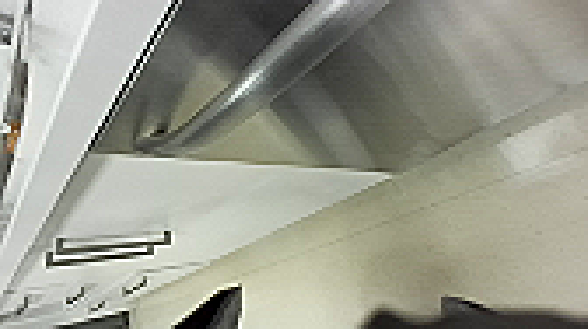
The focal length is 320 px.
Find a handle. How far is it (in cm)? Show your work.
Pixel: (264, 78)
Endpoints: (252, 63), (276, 93)
Apparent size = sqrt((276 - 252)^2 + (93 - 63)^2) = 38 px
Actual size: about 2.4 cm
Depth = focal length * actual size / apparent size = 320 * 2.4 / 38 = 20.2 cm
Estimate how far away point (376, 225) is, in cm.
98.6
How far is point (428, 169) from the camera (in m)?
0.890
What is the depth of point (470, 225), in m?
0.807
